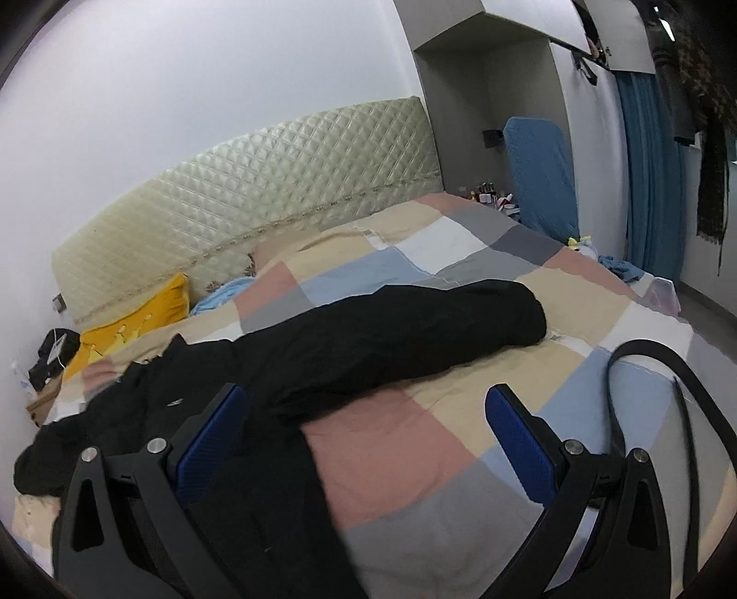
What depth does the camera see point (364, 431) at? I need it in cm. 33.1 cm
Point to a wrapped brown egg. no wrapped brown egg in this image
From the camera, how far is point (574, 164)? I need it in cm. 73.5 cm
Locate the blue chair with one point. (539, 175)
